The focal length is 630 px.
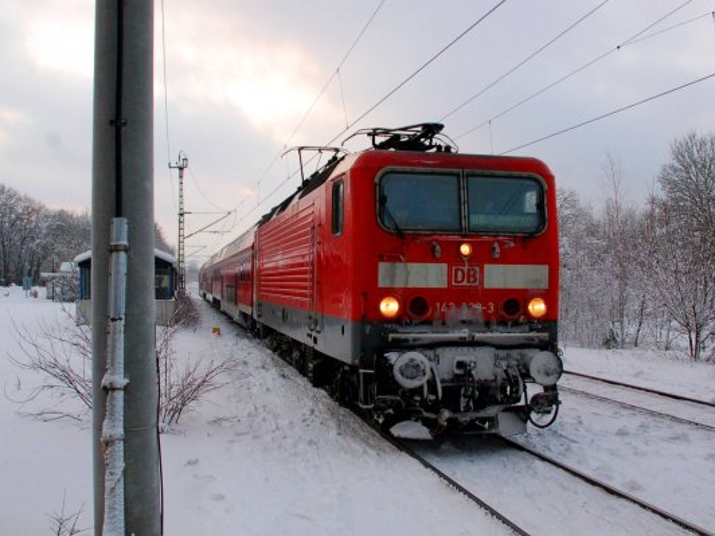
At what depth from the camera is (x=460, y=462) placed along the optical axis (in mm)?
6372

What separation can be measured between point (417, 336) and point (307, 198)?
11.2 feet

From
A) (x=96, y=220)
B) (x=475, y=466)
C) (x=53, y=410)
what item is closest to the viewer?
(x=96, y=220)

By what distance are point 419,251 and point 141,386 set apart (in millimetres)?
4011

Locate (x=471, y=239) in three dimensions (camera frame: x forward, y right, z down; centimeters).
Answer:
(697, 125, -31)

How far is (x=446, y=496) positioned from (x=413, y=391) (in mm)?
1535

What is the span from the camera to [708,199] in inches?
828

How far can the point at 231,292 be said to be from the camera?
21.6 m

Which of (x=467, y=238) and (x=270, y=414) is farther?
(x=270, y=414)

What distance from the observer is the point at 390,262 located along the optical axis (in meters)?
6.73

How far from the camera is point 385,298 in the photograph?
6664mm

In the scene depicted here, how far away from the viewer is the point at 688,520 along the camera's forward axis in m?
4.74

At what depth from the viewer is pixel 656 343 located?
76.6 feet

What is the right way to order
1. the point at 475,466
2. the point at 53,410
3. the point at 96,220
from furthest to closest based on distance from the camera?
the point at 53,410, the point at 475,466, the point at 96,220

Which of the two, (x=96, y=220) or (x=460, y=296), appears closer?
(x=96, y=220)

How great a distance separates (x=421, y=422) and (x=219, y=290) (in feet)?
70.1

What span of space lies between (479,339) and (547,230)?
158 cm

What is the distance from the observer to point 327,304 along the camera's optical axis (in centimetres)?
772

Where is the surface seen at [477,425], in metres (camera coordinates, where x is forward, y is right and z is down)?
(7.34, 1.40, 1.83)

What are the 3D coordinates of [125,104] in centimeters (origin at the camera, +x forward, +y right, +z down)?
(334, -121, -86)

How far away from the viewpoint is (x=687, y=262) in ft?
63.3

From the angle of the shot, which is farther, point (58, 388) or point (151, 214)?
point (58, 388)

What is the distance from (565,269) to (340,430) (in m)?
27.6
